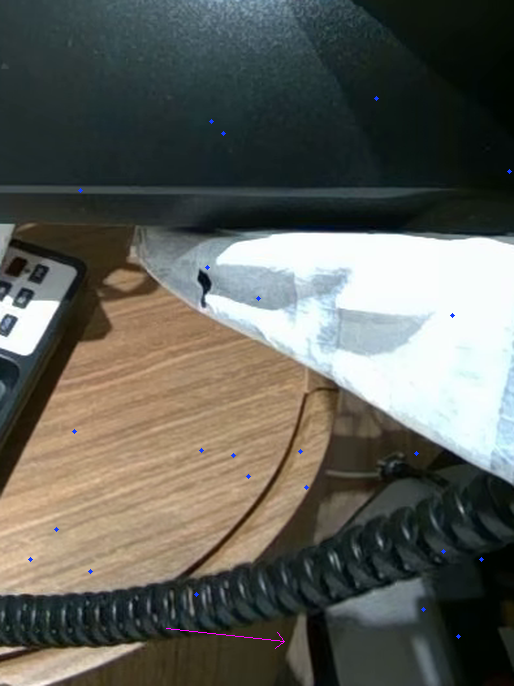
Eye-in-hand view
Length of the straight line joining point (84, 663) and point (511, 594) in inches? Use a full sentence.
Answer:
distance from point (84, 663) to point (511, 594) is roughly 19.2 in
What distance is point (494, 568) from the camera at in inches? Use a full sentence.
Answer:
Relative to the camera, point (494, 568) sits at a depth of 29.7 in.
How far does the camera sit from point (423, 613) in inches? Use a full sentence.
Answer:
Looking through the camera, point (423, 613) is about 28.3 in away.
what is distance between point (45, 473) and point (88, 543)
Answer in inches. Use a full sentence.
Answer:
The real-world distance between point (45, 473) and point (88, 543) is approximately 1.8 in.
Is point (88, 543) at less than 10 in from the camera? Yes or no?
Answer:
no
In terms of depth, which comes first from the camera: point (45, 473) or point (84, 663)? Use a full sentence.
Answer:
Measured from the camera, the closer of point (45, 473) and point (84, 663) is point (84, 663).
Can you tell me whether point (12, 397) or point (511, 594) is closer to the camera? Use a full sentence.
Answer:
Between point (12, 397) and point (511, 594), the lens is nearest to point (12, 397).
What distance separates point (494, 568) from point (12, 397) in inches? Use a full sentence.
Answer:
A string stretched from point (494, 568) to point (12, 397) would measure 19.5 in.
